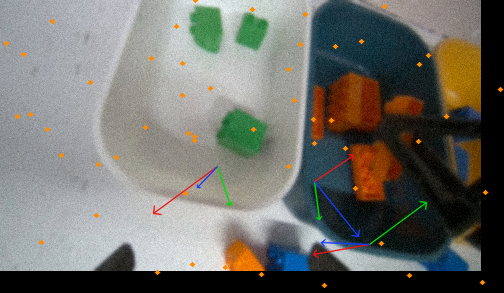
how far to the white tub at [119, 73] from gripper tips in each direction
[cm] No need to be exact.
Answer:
8 to the left, then 7 up, then 9 forward
